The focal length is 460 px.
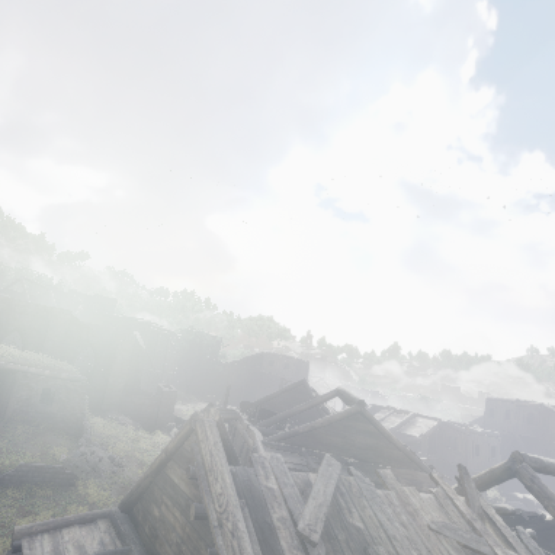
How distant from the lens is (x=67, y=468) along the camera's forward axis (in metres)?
20.8

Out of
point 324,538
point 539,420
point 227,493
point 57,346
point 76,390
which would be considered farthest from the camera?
point 539,420

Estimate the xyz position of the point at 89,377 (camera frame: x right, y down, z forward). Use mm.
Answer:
(-15977, 8303, 38056)

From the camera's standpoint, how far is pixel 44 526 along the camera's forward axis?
1131 cm

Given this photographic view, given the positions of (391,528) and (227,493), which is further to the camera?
(391,528)

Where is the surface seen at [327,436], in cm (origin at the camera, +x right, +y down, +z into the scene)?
(219, 757, 2357)

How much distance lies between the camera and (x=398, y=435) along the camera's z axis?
46.0 metres

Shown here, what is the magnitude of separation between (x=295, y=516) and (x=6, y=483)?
15.0 m

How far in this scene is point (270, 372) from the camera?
243 feet

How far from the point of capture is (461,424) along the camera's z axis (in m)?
42.8

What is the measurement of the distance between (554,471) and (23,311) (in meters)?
30.2

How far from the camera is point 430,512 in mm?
10433

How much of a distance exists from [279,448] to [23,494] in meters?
11.2

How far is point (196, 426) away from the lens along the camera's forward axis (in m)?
9.21

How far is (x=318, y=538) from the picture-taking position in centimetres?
822

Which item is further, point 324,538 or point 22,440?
point 22,440

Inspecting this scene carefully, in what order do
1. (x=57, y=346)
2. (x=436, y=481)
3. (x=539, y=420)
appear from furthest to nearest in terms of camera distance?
(x=539, y=420), (x=57, y=346), (x=436, y=481)

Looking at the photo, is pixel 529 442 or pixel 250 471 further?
pixel 529 442

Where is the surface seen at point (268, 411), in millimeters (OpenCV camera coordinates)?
(-822, 8046, 29056)

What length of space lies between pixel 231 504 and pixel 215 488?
39 cm

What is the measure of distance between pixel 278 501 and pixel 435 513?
3.77 metres

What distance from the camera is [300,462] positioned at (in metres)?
21.6

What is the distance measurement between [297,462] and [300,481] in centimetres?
1279
